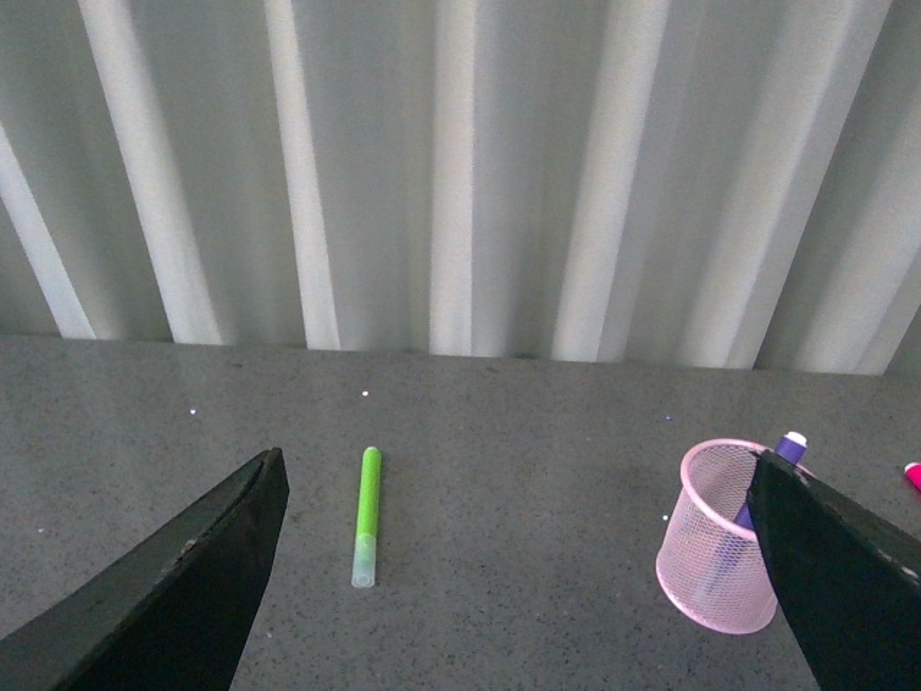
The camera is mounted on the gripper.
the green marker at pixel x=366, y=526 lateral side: left
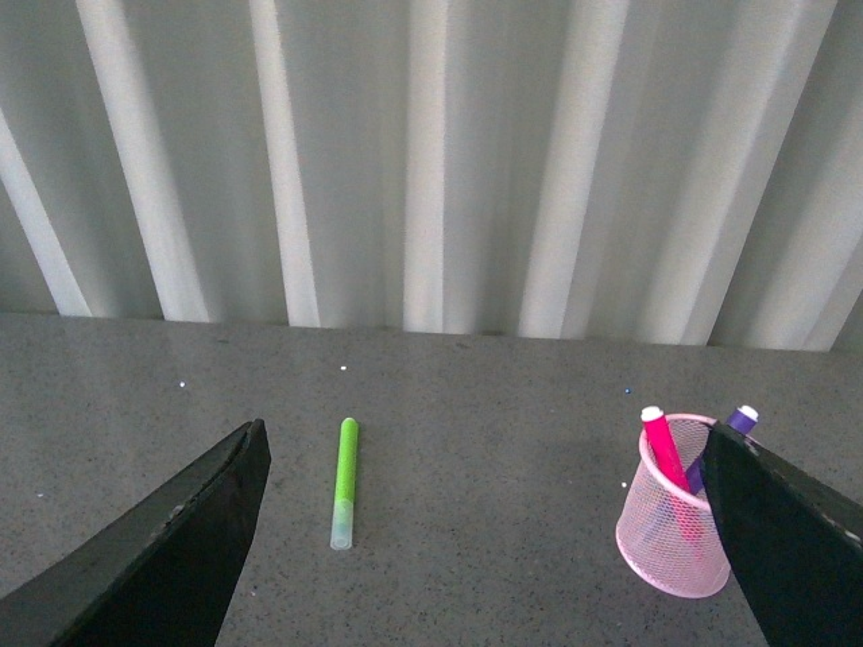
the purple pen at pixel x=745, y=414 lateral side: right
